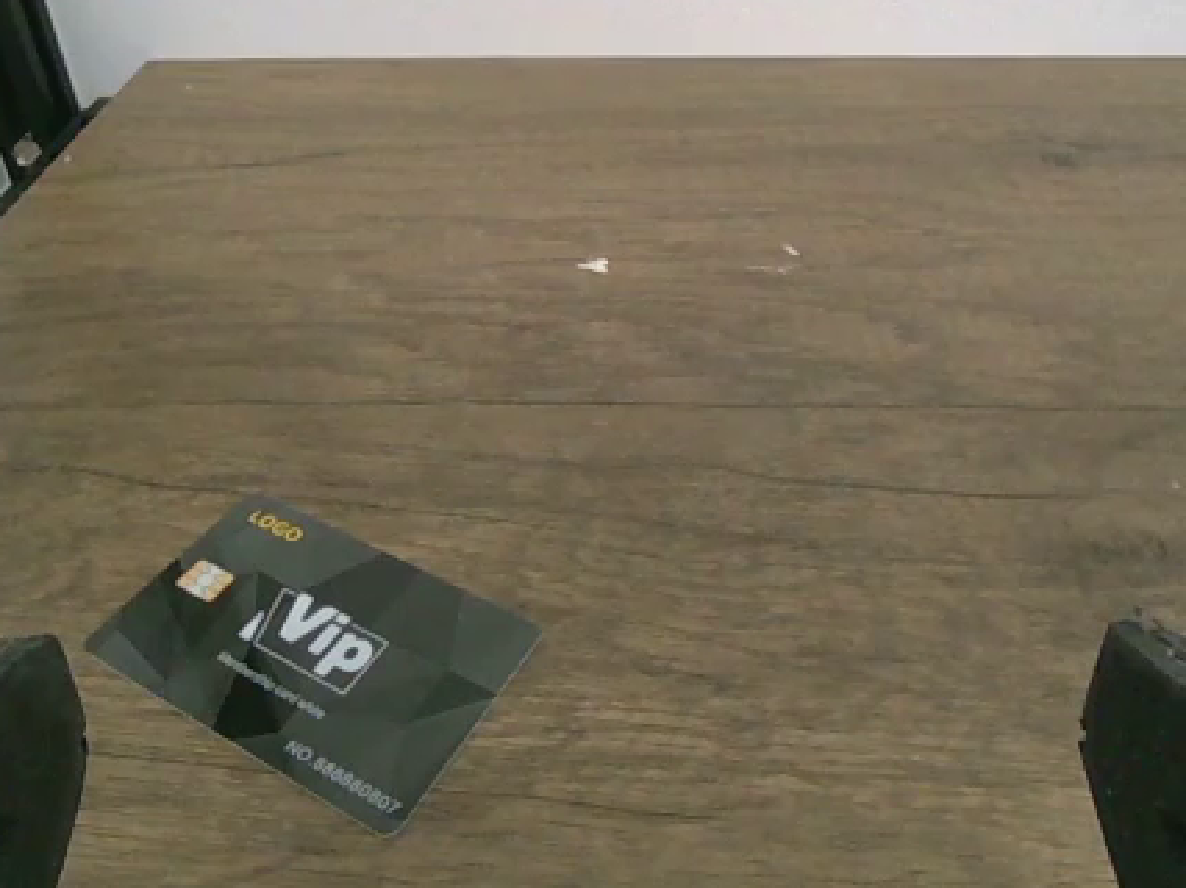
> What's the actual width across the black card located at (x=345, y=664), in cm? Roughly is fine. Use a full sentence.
A gripper closing on the black card located at (x=345, y=664) needs an opening of about 5 cm.
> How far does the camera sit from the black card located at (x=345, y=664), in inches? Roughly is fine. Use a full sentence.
The z-distance from the camera to the black card located at (x=345, y=664) is 9 in.
